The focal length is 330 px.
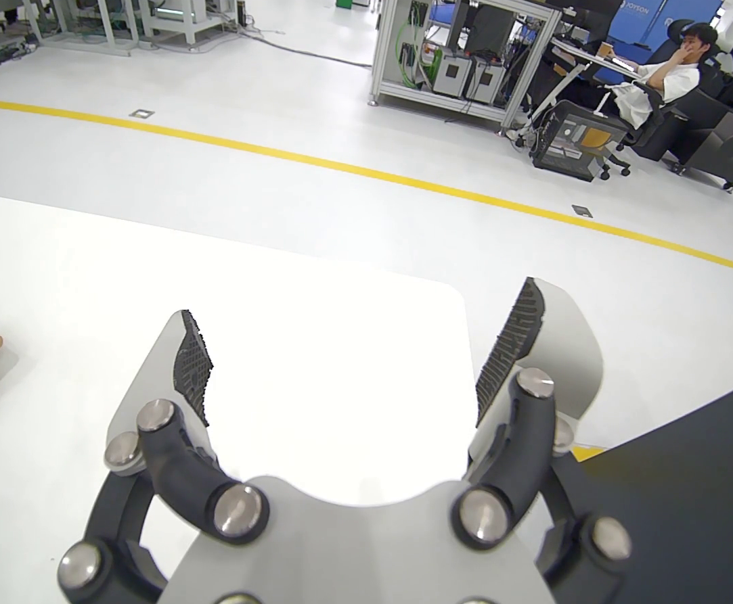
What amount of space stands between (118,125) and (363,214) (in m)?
1.59

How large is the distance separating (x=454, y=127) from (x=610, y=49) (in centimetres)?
115.2

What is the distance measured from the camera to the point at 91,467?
0.831 feet

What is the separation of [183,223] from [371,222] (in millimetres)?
847

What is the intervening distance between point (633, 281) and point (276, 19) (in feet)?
16.87

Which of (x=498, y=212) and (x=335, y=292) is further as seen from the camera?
(x=498, y=212)

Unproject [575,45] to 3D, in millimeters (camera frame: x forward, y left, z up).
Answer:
(2163, -1512, 1855)

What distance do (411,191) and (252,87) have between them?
168.3 centimetres

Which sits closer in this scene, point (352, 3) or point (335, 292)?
point (335, 292)

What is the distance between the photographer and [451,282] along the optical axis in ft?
4.71

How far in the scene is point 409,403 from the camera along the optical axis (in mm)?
331

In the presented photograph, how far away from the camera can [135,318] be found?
34.8 centimetres

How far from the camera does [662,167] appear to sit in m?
3.00

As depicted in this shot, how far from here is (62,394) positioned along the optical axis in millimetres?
285

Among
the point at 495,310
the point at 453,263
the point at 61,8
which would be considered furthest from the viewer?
the point at 61,8

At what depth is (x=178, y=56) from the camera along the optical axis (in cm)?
271.5

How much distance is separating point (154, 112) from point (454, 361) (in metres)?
2.54

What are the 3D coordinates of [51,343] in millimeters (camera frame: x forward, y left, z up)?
(313, 321, -44)

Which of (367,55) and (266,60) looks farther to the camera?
(367,55)

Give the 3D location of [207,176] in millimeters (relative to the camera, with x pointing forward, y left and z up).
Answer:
(1637, 832, 638)

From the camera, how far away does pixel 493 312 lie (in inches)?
53.68

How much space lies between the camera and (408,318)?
401mm

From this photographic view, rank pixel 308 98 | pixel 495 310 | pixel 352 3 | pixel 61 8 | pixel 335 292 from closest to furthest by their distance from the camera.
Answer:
pixel 335 292 → pixel 495 310 → pixel 308 98 → pixel 61 8 → pixel 352 3
